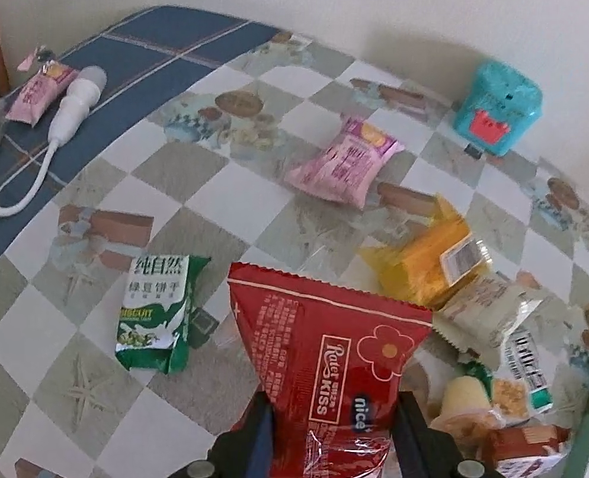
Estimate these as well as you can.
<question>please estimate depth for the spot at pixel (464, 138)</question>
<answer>The depth is 385 mm.</answer>
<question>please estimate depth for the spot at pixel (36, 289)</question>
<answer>The depth is 227 mm.</answer>
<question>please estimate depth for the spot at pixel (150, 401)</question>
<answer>The depth is 196 mm.</answer>
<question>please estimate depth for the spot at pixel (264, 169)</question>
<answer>The depth is 310 mm.</answer>
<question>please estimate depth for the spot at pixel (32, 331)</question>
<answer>The depth is 209 mm.</answer>
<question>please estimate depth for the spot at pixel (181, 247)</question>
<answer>The depth is 259 mm.</answer>
